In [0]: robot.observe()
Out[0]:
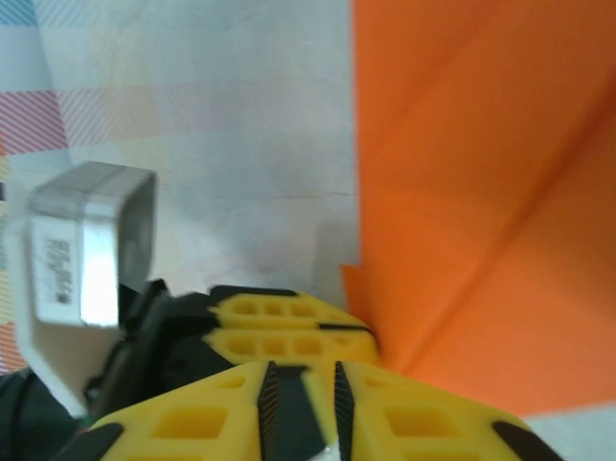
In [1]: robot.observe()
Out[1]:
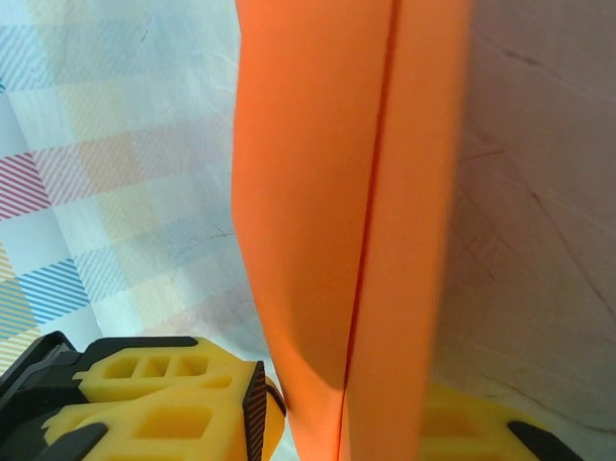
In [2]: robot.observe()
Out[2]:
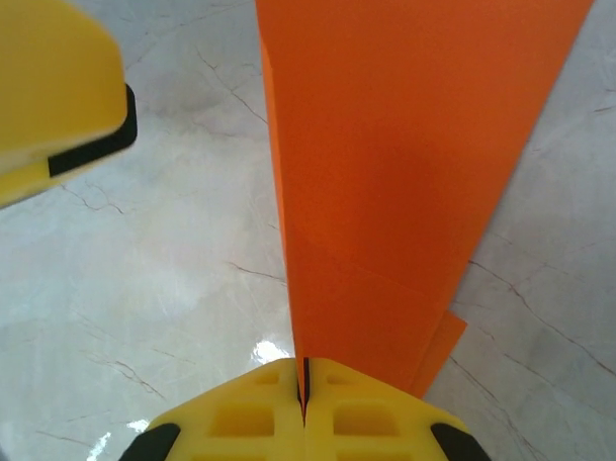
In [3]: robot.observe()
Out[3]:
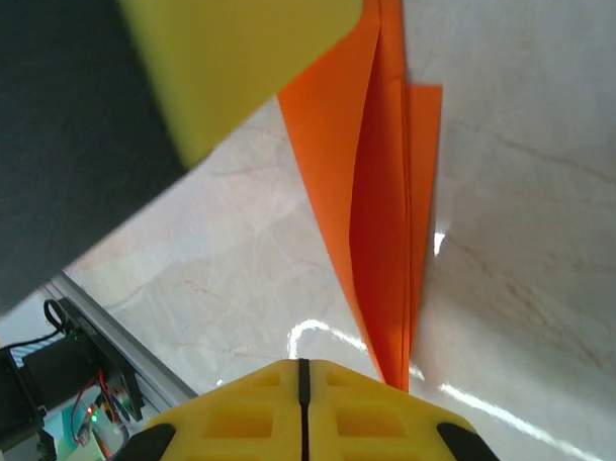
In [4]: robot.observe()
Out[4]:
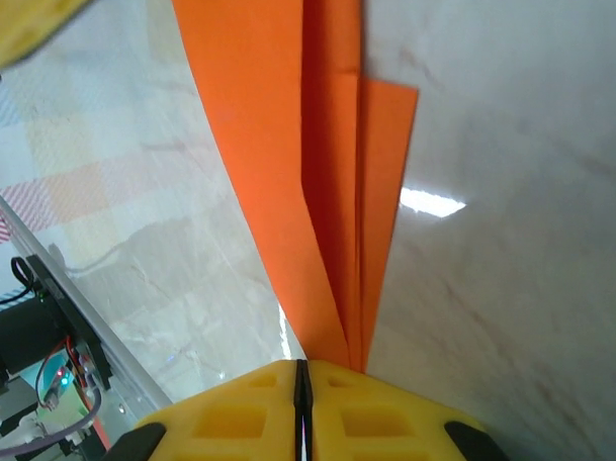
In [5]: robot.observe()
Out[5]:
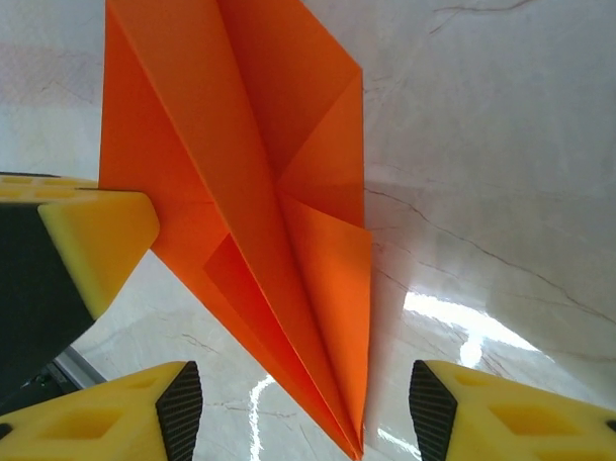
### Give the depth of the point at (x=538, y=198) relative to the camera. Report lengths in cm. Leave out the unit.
9.4

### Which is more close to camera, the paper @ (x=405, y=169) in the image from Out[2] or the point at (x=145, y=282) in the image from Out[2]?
paper @ (x=405, y=169) in the image from Out[2]

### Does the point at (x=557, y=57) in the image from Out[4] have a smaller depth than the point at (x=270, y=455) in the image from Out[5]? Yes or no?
Yes

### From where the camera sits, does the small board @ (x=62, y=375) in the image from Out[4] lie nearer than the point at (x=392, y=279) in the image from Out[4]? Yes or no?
No

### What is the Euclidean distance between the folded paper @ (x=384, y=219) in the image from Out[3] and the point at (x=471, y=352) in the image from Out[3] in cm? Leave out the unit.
4.0

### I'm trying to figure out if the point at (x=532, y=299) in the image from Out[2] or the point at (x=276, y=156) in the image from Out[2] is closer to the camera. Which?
point at (x=532, y=299) in the image from Out[2]

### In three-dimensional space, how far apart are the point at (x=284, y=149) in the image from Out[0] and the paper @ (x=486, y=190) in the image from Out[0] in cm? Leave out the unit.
9.2

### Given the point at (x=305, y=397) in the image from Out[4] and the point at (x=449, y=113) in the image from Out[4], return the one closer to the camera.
point at (x=449, y=113) in the image from Out[4]

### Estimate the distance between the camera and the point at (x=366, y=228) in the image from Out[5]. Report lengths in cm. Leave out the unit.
12.7

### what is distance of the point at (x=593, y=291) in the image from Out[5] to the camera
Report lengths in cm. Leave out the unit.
9.1

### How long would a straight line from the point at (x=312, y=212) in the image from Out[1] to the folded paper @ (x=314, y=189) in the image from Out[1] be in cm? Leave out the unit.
0.6

